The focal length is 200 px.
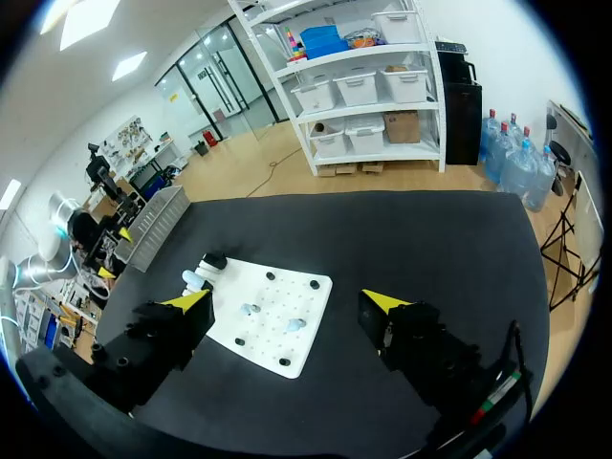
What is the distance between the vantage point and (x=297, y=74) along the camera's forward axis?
152.7 cm

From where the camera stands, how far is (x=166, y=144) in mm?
3520

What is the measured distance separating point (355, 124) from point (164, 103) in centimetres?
448.7

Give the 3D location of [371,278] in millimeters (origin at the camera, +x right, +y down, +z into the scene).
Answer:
(111, 80, 266)

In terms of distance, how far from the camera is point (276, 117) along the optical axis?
11.011 ft

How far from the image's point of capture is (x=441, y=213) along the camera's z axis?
0.920 feet

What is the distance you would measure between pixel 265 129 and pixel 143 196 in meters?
2.560

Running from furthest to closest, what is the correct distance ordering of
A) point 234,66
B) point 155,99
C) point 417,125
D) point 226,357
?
point 155,99 → point 234,66 → point 417,125 → point 226,357

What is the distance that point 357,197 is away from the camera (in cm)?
38.4

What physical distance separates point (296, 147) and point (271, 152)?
15.42 inches

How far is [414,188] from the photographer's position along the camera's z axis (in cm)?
128.9

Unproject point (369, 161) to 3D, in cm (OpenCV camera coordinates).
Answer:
(61.6, -50.1, 150.7)

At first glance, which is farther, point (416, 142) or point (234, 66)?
point (234, 66)

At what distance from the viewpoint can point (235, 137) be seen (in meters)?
3.813

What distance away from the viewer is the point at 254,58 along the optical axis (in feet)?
8.126

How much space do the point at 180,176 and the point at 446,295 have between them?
440.6cm

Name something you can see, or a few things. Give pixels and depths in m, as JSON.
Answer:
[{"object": "board", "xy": [273, 330], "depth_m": 0.263}]

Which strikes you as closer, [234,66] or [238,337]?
[238,337]
